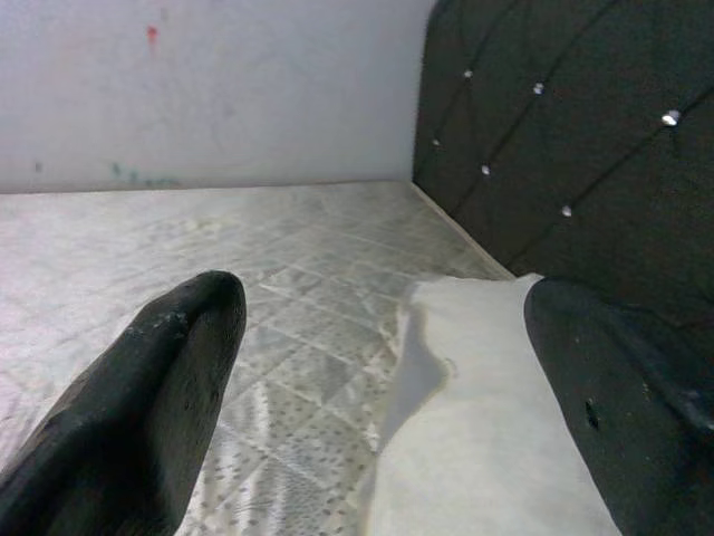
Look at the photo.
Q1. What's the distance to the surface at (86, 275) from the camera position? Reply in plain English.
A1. The surface at (86, 275) sits 33.6 inches from the camera.

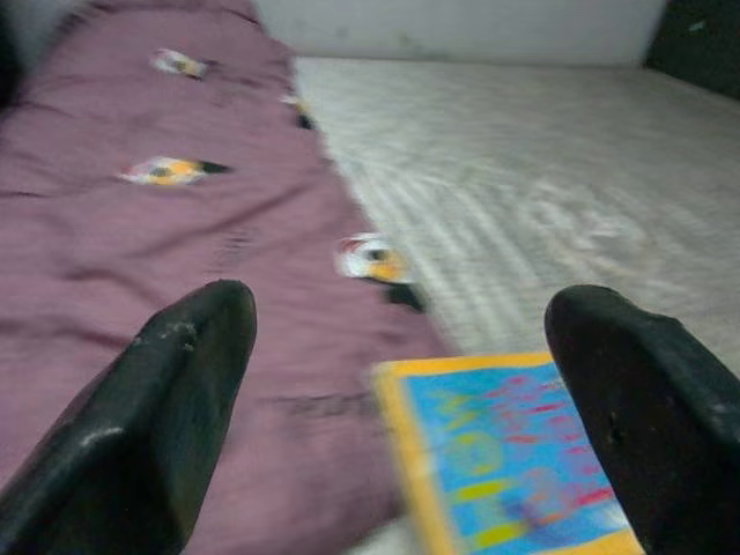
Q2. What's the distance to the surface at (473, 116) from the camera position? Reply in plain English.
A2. The surface at (473, 116) sits 40.2 inches from the camera.

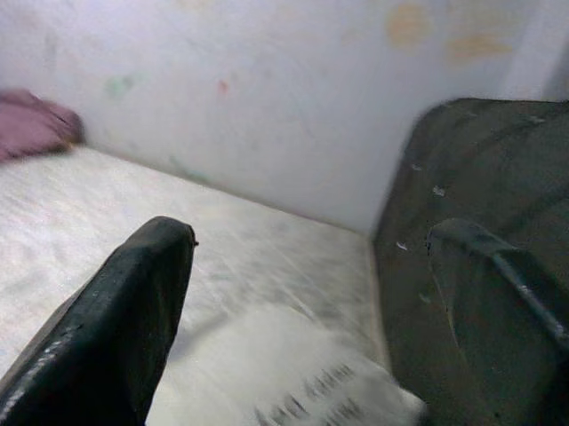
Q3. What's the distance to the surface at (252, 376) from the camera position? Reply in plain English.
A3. The surface at (252, 376) sits 16.7 inches from the camera.

